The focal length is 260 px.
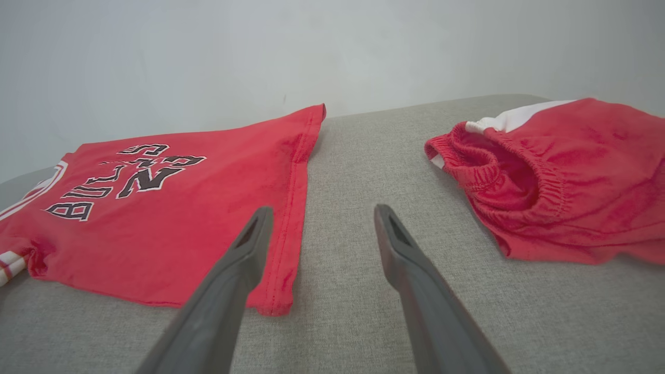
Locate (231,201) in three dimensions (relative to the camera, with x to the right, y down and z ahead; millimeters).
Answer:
(-90, -7, 227)

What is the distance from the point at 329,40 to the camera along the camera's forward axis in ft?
1.499

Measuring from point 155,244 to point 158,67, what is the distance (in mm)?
466

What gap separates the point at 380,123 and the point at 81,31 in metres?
0.595

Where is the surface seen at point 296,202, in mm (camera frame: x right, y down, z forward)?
(-32, -5, 224)

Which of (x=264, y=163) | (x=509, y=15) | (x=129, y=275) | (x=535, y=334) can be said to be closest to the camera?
(x=535, y=334)

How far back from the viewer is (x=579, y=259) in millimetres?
149

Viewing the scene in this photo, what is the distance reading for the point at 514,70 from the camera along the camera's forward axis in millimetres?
468

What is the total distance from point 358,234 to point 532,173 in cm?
12.2

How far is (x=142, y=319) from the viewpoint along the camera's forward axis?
0.155m

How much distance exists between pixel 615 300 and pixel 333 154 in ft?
0.795

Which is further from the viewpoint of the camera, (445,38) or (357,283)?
(445,38)

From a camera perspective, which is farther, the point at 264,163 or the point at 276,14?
the point at 276,14

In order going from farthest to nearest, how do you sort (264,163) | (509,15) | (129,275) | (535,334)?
(509,15) > (264,163) > (129,275) > (535,334)

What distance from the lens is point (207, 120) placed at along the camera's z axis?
54.9 cm

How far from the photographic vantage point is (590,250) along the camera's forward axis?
148 mm

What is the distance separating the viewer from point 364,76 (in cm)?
48.8

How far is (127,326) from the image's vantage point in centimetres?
15.3

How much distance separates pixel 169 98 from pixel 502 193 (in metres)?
0.617

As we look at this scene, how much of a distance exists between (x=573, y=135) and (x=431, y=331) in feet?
0.711

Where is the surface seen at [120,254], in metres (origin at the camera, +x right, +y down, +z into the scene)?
(-0.161, 0.035, 0.190)

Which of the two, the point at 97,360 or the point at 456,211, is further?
the point at 456,211

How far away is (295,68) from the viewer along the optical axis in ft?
1.590
